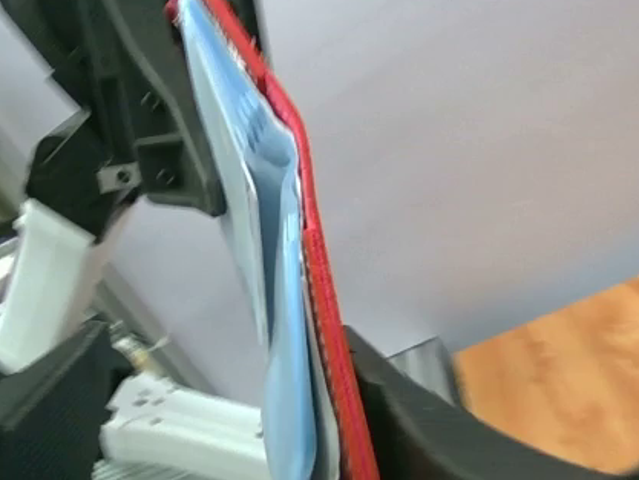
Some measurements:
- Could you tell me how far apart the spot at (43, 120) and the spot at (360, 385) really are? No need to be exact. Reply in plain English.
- 68 cm
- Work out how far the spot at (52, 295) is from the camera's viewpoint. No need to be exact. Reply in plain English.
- About 45 cm from the camera.
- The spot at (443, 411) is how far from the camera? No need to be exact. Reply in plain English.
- It's roughly 10 cm from the lens.
